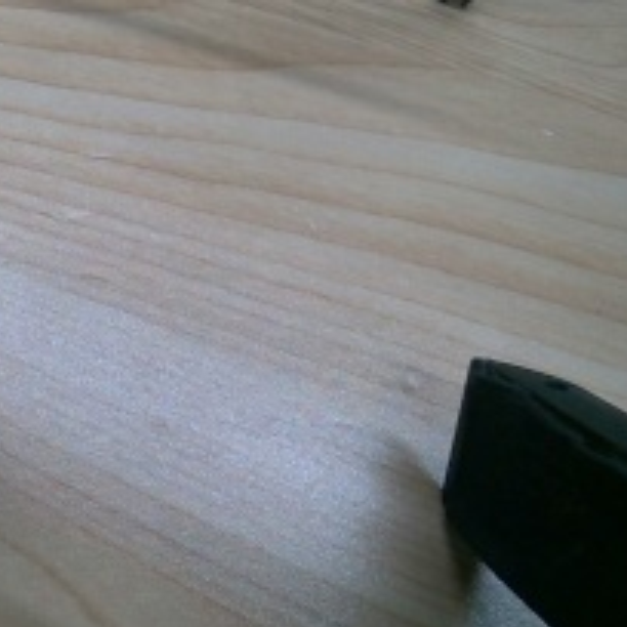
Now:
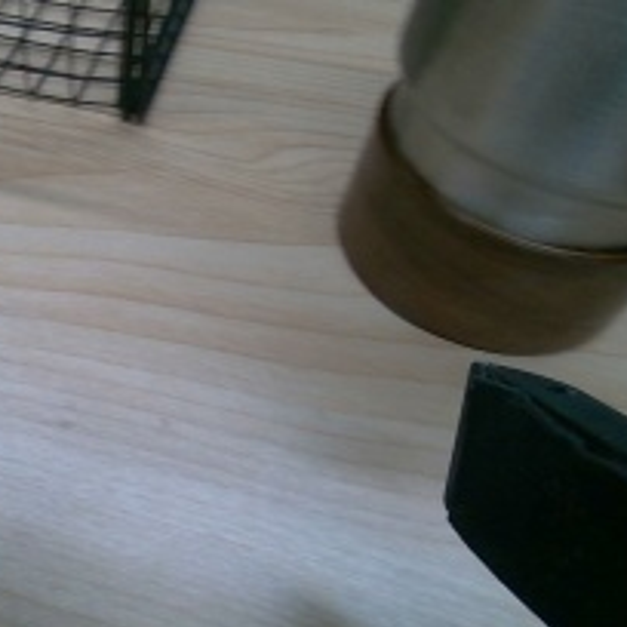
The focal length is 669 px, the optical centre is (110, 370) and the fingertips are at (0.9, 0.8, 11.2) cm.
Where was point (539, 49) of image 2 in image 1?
out of view
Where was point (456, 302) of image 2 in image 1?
out of view
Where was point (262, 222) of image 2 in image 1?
out of view
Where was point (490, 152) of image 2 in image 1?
out of view
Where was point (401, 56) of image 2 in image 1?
out of view
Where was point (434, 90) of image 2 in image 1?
out of view
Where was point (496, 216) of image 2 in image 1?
out of view
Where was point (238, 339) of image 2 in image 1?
[618, 303]
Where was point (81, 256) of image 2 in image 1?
[406, 173]
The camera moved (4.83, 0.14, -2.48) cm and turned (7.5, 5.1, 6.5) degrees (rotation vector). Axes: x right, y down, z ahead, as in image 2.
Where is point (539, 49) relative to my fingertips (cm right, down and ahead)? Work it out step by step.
Match in image 1: out of view, so can't triangulate
Depth ≈ 10.3 cm
Right of the camera = (x − centre x) × depth / focal length = (539 − 110) × 10.3 / 669 = 6.6 cm
Down from the camera = (y − centre y) × depth / focal length = (49 − 370) × 10.3 / 669 = -4.9 cm
From the fingertips = (right, down, depth) − fingertips = (6.6, -4.9, 10.3) − (0.9, 0.8, 11.2) = (5.7, -5.7, -0.9) cm
Between the fingers? no
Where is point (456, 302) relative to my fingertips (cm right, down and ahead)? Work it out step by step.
Match in image 1: out of view, so can't triangulate
Depth ≈ 14.2 cm
Right of the camera = (x − centre x) × depth / focal length = (456 − 110) × 14.2 / 669 = 7.3 cm
Down from the camera = (y − centre y) × depth / focal length = (302 − 370) × 14.2 / 669 = -1.4 cm
From the fingertips = (right, down, depth) − fingertips = (7.3, -1.4, 14.2) − (0.9, 0.8, 11.2) = (6.4, -2.2, 3.0) cm
Between the fingers? no
